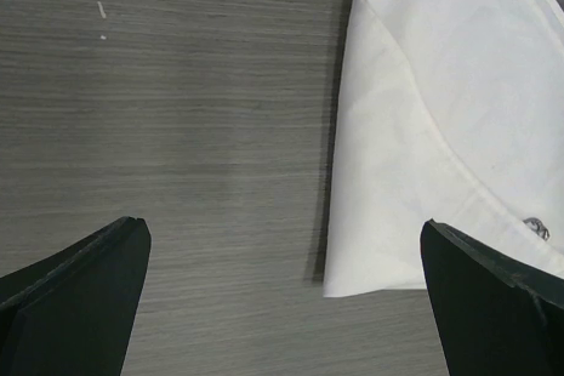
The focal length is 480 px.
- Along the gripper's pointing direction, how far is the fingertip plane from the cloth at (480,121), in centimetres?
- 20.8 cm
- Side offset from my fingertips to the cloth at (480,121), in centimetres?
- right 16.4 cm
